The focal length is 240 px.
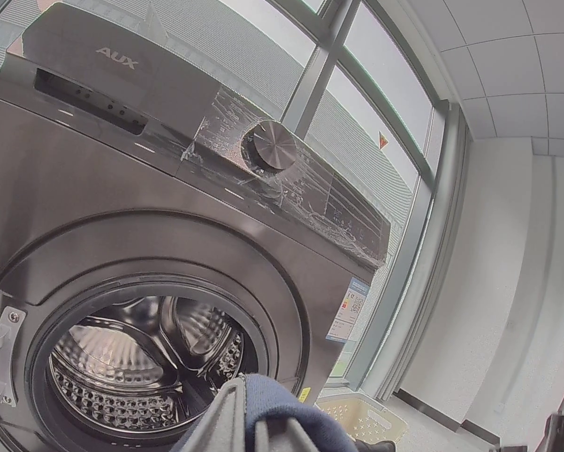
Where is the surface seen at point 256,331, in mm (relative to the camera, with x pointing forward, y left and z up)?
(299, 31, -138)

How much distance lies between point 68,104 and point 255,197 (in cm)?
21.5

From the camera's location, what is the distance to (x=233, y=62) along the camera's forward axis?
1079mm

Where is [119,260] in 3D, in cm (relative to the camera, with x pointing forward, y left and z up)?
(20.8, 16.1, -3.2)

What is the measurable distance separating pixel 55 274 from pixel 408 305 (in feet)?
7.269

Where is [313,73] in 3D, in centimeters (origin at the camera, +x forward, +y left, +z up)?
(122.9, -18.7, 82.6)

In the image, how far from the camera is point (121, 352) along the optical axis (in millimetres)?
444

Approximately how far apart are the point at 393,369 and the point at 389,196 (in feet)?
4.688

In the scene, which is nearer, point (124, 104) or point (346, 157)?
point (124, 104)

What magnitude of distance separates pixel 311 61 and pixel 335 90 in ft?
0.736

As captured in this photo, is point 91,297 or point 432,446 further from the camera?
point 432,446

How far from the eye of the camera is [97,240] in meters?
0.193

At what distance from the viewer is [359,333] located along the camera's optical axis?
190.3 cm

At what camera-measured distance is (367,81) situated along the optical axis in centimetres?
151.5

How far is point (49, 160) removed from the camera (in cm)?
15.6

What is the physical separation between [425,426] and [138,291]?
7.716ft

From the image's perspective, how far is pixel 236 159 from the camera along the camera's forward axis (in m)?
0.254

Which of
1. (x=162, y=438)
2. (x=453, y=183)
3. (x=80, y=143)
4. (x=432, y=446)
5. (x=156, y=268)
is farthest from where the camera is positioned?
(x=453, y=183)

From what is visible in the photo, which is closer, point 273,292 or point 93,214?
point 93,214

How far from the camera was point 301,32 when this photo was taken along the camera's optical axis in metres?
1.275

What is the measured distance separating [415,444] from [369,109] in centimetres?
227.3

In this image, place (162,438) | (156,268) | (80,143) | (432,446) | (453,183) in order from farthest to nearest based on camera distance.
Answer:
(453,183) > (432,446) > (162,438) > (156,268) > (80,143)

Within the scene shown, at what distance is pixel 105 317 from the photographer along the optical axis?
1.372 ft
